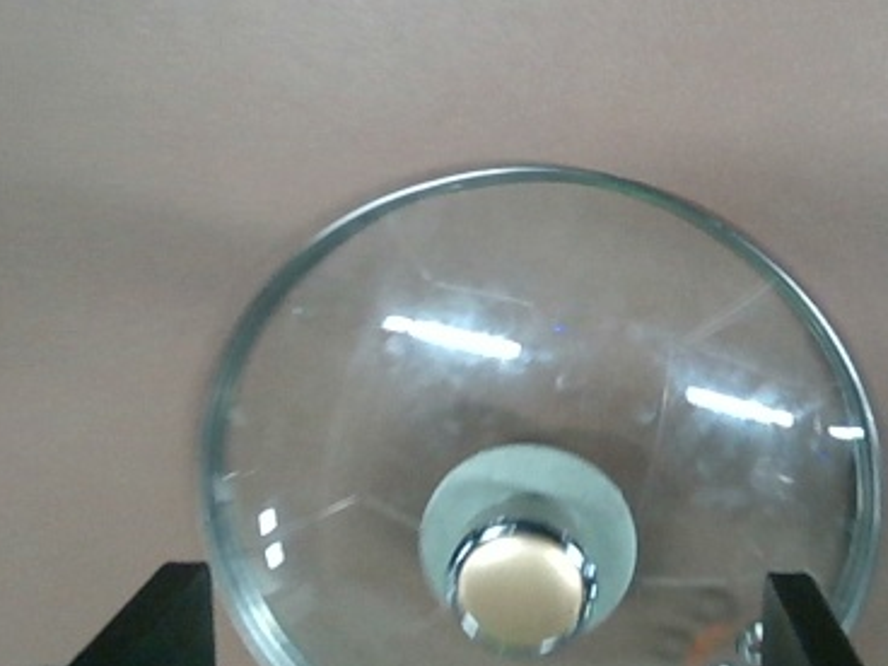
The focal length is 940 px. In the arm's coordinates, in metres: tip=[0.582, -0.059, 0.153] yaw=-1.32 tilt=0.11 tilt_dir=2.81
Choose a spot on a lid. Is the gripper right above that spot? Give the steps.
Lid: pixel (541, 331)
Spot straight below the gripper: (547, 365)
Gap right in the image ≈ -0.001 m
Gap up in the image ≈ 0.012 m
Image right, in the arm's axes = (cos(yaw), sin(yaw)) = (cos(-1.32), sin(-1.32)) = (0.248, -0.969)
Image up, in the arm's axes = (-sin(yaw), cos(yaw)) = (0.969, 0.248)
Move = gap right × image right + gap up × image up = -0.001 × (0.248, -0.969) + 0.012 × (0.969, 0.248) = (0.011, 0.004) m
Target = tip + move = (0.582, -0.059) + (0.011, 0.004) = (0.593, -0.055) m
Length of the move = √(0.011² + 0.004²) = 0.012 m
Lined up (within 0.02 m)? 0.012 < 0.02, so yes
